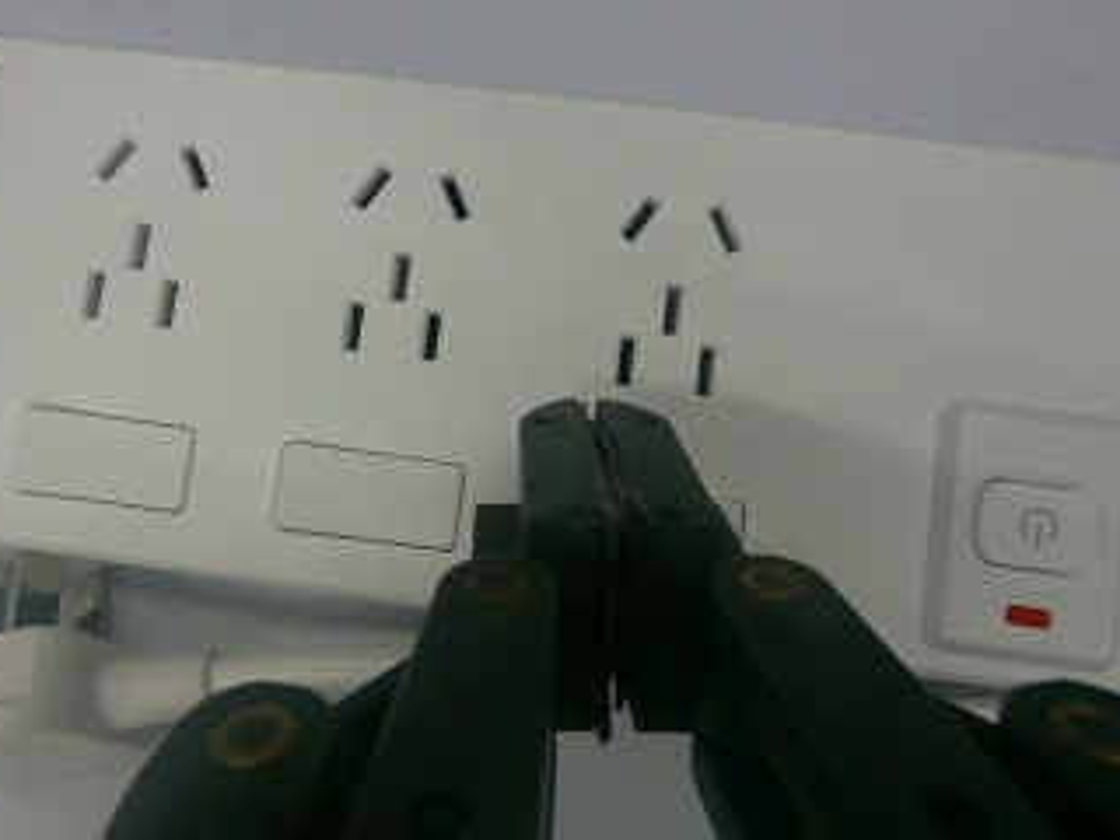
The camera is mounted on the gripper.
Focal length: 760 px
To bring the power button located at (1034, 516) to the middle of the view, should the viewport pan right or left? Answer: right
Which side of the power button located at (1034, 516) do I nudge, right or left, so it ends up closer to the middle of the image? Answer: right
